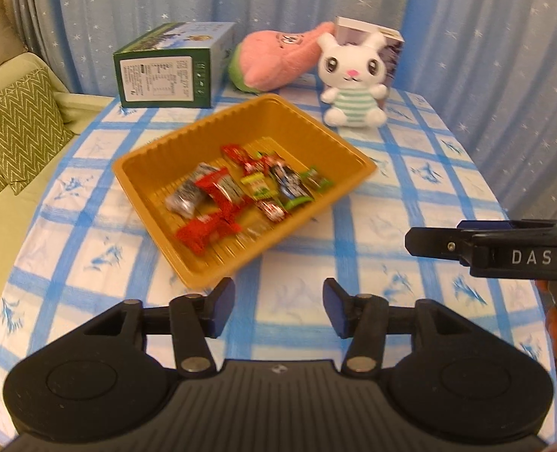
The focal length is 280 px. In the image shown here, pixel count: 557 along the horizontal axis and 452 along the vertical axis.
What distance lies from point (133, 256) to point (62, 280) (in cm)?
10.5

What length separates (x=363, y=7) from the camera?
1.671 feet

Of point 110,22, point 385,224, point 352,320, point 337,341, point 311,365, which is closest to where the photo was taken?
point 311,365

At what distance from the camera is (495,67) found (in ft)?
1.69

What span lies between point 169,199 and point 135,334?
0.29 metres

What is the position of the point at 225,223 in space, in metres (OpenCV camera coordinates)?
(-0.061, -0.003, 0.324)

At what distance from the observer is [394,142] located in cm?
49.7

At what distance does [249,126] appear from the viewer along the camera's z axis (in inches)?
16.44

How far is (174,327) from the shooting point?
7.8cm

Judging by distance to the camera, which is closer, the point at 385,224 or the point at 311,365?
the point at 311,365

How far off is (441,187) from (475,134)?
46.3cm

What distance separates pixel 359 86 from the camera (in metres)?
0.44

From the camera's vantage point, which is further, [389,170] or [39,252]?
[389,170]

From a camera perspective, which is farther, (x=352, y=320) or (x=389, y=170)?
(x=389, y=170)

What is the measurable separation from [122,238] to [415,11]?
83.0 centimetres

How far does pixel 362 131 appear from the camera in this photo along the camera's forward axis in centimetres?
50.2

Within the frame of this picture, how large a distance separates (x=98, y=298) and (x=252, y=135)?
0.33 m

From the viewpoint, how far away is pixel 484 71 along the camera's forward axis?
542 millimetres

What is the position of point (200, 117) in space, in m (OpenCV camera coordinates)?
(-0.146, -0.201, 0.485)

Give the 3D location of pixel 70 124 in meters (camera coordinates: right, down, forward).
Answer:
(-0.923, -0.439, 0.935)

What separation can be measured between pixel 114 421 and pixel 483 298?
0.42m

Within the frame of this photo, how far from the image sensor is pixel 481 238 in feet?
0.40

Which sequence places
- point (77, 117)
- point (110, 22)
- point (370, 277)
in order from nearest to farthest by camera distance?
point (370, 277) < point (110, 22) < point (77, 117)
